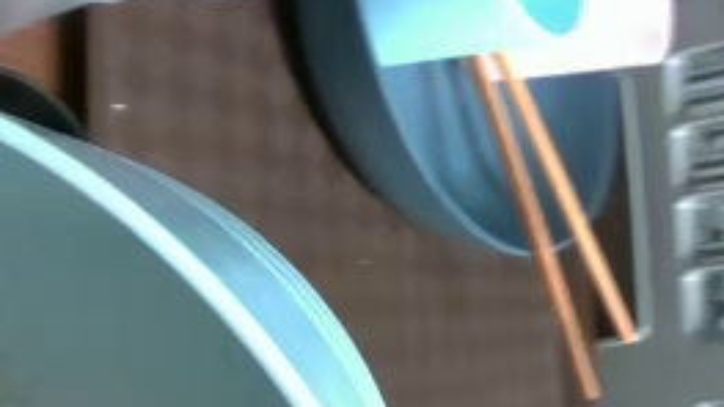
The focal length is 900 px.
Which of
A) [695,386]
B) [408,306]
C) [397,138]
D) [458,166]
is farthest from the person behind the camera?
[695,386]

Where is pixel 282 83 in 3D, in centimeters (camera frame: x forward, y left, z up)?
(32.9, 2.8, 4.3)

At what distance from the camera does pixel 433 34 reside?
0.319m

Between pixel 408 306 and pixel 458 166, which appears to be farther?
pixel 458 166

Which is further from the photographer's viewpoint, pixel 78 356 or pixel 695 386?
pixel 695 386

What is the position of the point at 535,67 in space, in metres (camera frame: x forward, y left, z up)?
(0.396, -0.077, 0.060)

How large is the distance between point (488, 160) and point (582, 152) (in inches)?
1.76

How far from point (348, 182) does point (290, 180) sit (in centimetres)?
3.2

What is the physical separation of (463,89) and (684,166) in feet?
0.477

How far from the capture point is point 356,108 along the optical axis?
31.0 cm

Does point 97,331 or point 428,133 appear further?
point 428,133

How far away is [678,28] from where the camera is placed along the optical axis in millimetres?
489

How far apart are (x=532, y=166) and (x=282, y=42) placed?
0.432 ft

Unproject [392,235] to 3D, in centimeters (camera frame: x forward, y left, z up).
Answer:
(36.5, -1.3, -1.3)

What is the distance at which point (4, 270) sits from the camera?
0.128m

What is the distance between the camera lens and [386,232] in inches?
14.27

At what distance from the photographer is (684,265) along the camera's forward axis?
47.5 centimetres

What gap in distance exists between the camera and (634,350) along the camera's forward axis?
484mm

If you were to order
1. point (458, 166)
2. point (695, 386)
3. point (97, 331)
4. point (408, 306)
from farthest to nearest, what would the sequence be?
point (695, 386) → point (458, 166) → point (408, 306) → point (97, 331)

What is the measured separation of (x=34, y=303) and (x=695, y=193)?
0.414 m

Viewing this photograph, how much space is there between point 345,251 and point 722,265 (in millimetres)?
233

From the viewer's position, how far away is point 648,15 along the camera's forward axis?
1.309 ft

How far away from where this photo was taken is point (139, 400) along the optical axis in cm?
12.9
